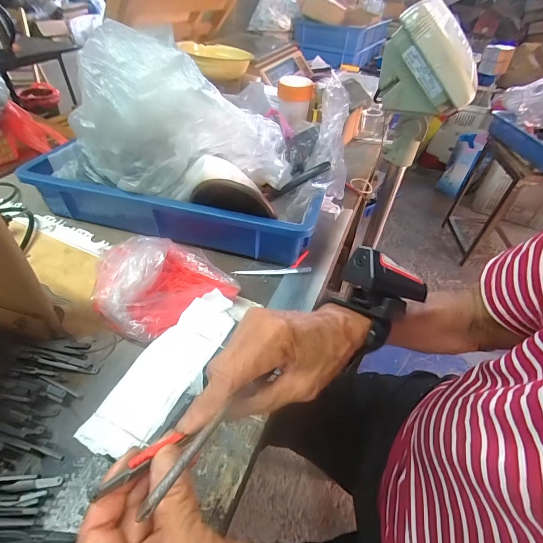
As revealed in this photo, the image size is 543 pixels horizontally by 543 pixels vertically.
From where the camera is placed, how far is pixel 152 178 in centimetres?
42.7

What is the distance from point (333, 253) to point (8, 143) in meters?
0.827

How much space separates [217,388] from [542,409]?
0.648ft

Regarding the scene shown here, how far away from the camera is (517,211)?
1640mm

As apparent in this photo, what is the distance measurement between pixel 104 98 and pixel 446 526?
0.505 m

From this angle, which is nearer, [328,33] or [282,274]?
[282,274]

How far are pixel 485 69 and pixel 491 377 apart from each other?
2.580 meters

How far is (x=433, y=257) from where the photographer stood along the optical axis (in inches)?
58.68

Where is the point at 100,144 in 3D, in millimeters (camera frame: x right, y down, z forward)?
(-209, -156, 399)

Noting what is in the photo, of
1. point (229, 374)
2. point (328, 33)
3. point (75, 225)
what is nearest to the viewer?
point (229, 374)

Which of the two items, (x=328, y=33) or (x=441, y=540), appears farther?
(x=328, y=33)

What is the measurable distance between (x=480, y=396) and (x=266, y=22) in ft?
4.581

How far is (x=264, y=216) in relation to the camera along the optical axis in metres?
0.401

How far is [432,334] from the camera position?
305 millimetres

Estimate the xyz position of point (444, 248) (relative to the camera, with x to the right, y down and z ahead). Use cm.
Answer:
(81.2, -10.8, 152.6)

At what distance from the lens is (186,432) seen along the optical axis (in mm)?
196

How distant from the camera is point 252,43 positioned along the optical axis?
3.708ft

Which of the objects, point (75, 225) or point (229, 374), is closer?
point (229, 374)

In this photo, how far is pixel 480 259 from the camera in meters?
1.404

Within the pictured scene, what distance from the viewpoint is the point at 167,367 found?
29.6cm

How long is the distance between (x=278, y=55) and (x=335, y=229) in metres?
0.795

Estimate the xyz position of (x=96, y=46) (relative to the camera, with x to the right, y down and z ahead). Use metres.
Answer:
(-0.190, -0.245, 0.354)

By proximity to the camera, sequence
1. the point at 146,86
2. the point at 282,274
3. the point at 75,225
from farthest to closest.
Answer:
the point at 75,225
the point at 282,274
the point at 146,86
